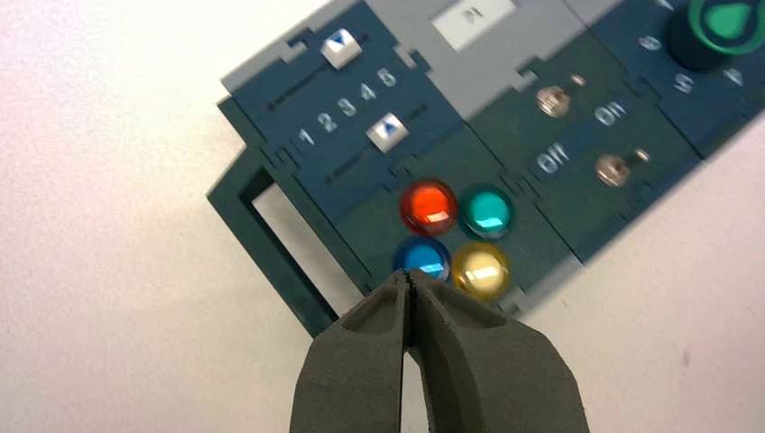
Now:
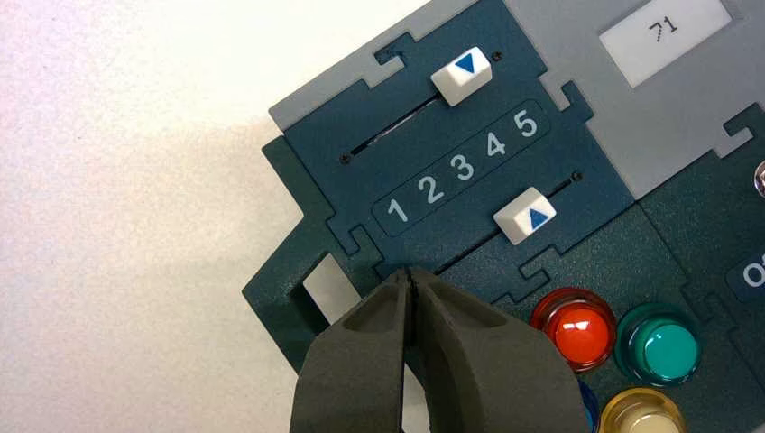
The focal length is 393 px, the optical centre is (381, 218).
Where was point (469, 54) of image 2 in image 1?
[339, 32]
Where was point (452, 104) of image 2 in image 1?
[337, 68]
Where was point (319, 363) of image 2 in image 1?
on the gripper
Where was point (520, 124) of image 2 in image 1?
[383, 78]
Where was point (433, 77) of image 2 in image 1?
[322, 51]
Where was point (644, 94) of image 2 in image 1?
[464, 54]
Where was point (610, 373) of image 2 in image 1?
[457, 235]
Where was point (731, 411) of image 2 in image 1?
[541, 256]
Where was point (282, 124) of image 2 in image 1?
[230, 88]
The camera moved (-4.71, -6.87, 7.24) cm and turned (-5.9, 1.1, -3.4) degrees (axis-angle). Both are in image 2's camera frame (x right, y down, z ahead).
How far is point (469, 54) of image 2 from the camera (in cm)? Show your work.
Same point in image 1: (339, 32)
Lens distortion: small
Corrected for the turn = (339, 32) rotated by (5.9, -1.1, 3.4) degrees = (342, -23)
Shift in x = 342 − 469 = -127 px
Pixels from centre = 342 − 381 = -39 px
Depth = (focal length × move right − pixels from centre × move ahead) ÷ shift = (393 × (-4.71) − (-39) × 7.24) ÷ (-127) = (-1851.03 − (-282.36)) ÷ (-127) = -1568.67 ÷ (-127) = 12.4 cm
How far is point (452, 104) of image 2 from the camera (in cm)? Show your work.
Same point in image 1: (337, 68)
Lens distortion: small
Corrected for the turn = (337, 68) rotated by (5.9, -1.1, 3.4) degrees = (338, 16)
Shift in x = 338 − 452 = -114 px
Pixels from centre = 338 − 381 = -43 px
Depth = (focal length × move right − pixels from centre × move ahead) ÷ shift = (393 × (-4.71) − (-43) × 7.24) ÷ (-114) = (-1851.03 − (-311.32)) ÷ (-114) = -1539.71 ÷ (-114) = 13.5 cm
